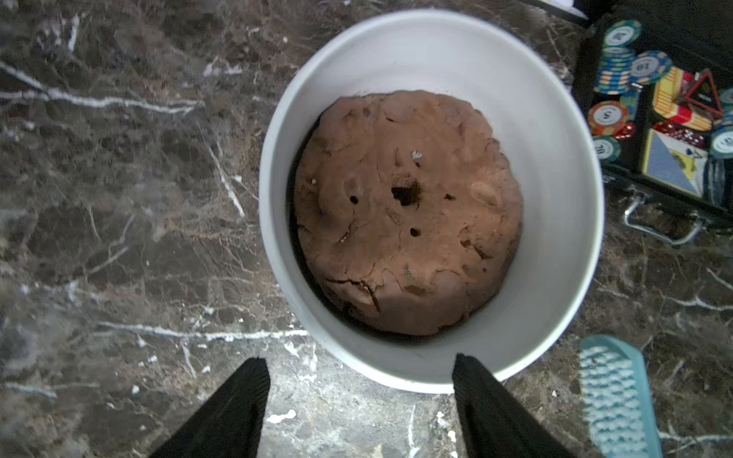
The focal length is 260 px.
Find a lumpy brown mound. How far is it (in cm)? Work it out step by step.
Pixel: (408, 202)
Edges: (396, 332), (418, 91)
Span in pixels = sqrt((418 - 396)^2 + (332 - 91)^2) = 242 px
Real span ≈ 16.0 cm
Distance from the camera = focal length * real span / span in pixels = 260 * 16.0 / 242 = 17.2 cm
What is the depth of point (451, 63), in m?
0.175
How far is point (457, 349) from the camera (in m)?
0.160
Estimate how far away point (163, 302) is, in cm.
26.9
